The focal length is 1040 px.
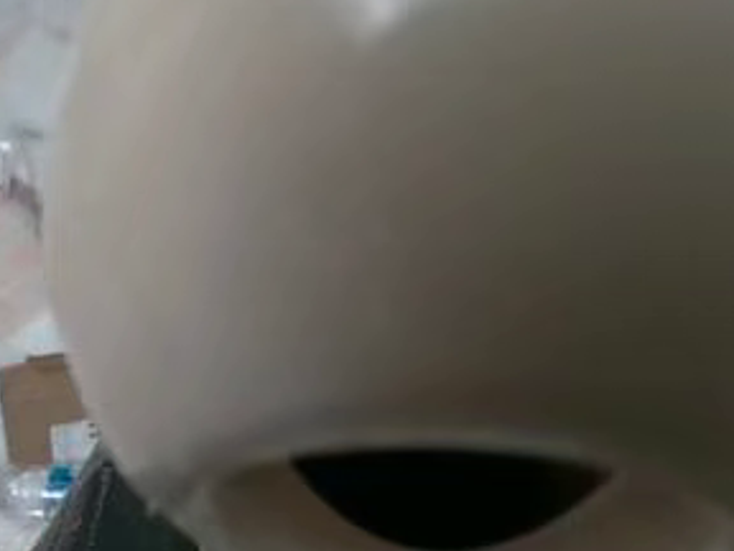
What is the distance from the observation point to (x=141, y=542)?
65 mm

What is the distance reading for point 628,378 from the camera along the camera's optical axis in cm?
5.8

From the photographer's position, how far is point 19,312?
1.039 m

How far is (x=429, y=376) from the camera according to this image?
58mm

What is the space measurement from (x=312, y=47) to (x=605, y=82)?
1.5 centimetres

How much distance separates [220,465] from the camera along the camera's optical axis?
0.062 metres

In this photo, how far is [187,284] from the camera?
0.059m

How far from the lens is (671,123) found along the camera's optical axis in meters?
0.056

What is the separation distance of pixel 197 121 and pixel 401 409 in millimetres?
20

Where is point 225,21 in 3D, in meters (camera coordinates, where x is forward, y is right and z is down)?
(0.058, -0.008, -0.014)

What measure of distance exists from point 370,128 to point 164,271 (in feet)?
0.049

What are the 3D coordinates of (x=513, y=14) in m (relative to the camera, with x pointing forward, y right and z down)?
(0.055, 0.007, -0.013)

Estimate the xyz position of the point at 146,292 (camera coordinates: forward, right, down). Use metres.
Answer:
(0.061, -0.013, 0.001)

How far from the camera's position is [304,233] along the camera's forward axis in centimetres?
5.6

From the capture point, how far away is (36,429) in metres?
0.866
